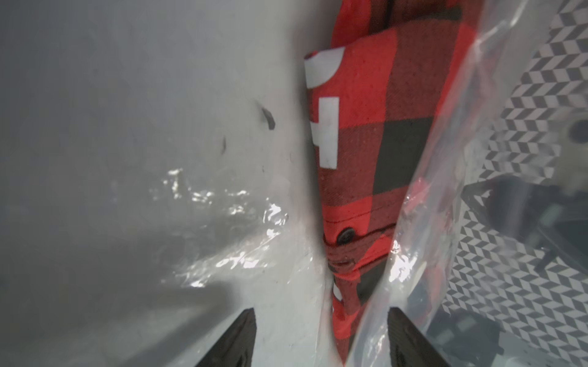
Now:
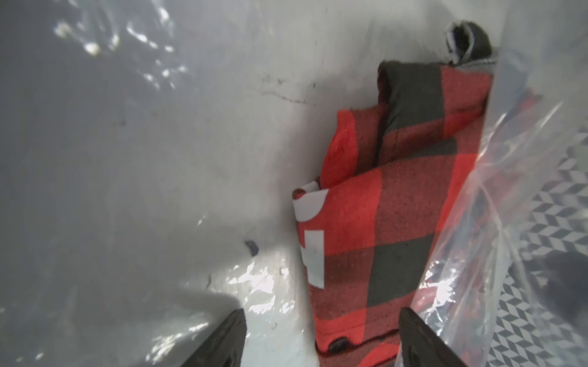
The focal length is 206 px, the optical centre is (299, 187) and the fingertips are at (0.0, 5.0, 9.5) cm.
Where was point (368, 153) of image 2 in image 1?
[380, 15]
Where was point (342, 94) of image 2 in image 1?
out of view
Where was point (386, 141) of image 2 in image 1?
[397, 3]
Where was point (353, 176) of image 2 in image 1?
[368, 34]
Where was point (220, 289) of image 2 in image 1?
[235, 160]
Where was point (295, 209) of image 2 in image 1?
[307, 75]
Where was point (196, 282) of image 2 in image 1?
[212, 145]
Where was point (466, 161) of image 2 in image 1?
[467, 34]
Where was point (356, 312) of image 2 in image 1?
[363, 199]
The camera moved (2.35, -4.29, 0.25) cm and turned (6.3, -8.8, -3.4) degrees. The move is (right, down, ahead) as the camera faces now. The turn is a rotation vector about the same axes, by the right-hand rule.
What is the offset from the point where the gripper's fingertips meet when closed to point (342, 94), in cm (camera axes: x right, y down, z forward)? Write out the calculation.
In image 1: out of view, so can't triangulate
Depth ≈ 10.7 cm
Right of the camera ≈ 2.2 cm
Down from the camera ≈ -4.6 cm
Offset = (right, down, depth) - fingertips = (2.2, -4.6, 10.7) - (0.0, 5.0, 9.5) = (2.2, -9.6, 1.2) cm
Between the fingers? no
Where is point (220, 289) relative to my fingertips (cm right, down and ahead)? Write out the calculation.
In image 1: (235, 160)
Lens distortion: small
Without the rotation = (235, 160) rotated by (-6.3, 8.8, 3.4) degrees = (270, 181)
Shift in y = 181 - 289 = -108 px
Pixels from centre = 181 - 187 = -6 px
Depth = (focal length × move down - pixels from centre × move ahead) / shift = (206 × (-4.29) - (-6) × 0.25) / (-108) = (-883.74 - (-1.5)) / (-108) = -882.24 / (-108) = 8.2 cm
Right of the camera ≈ -3.2 cm
Down from the camera ≈ 3.8 cm
Offset = (right, down, depth) - fingertips = (-3.2, 3.8, 8.2) - (0.0, 5.0, 9.5) = (-3.2, -1.2, -1.3) cm
Between the fingers? maybe
